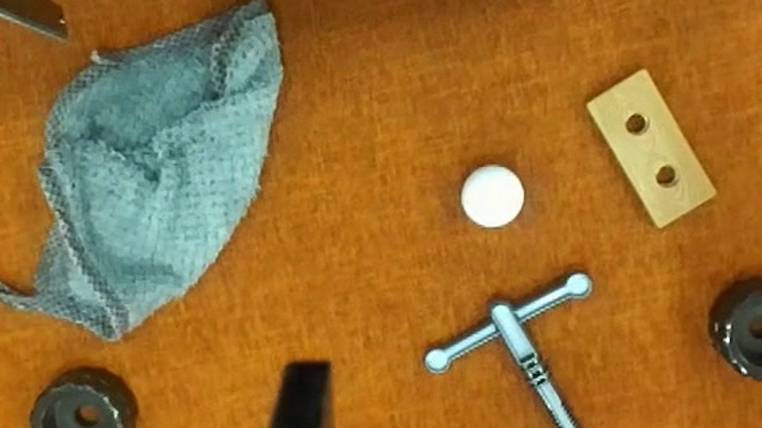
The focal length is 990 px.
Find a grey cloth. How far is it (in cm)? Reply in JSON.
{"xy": [160, 162], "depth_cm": 56.7}
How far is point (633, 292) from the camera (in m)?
0.60
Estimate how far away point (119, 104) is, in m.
0.57
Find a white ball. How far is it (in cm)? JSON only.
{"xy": [493, 194], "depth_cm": 56.2}
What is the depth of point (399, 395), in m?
0.62
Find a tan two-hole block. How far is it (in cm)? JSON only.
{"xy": [652, 148], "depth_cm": 56.2}
